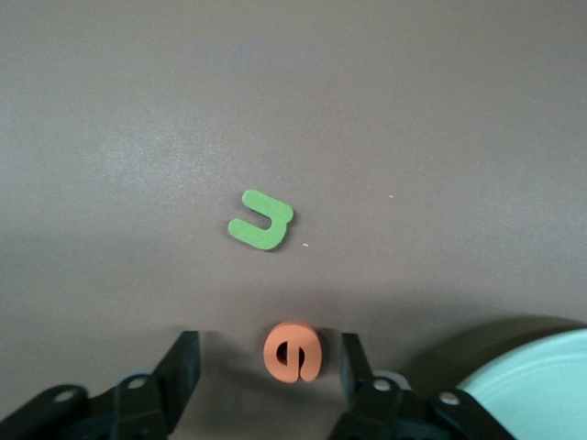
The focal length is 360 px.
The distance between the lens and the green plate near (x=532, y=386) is 15.1 centimeters.
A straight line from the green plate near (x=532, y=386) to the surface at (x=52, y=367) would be 21.4 centimeters long.
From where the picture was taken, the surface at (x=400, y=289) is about 16.2 centimeters away.
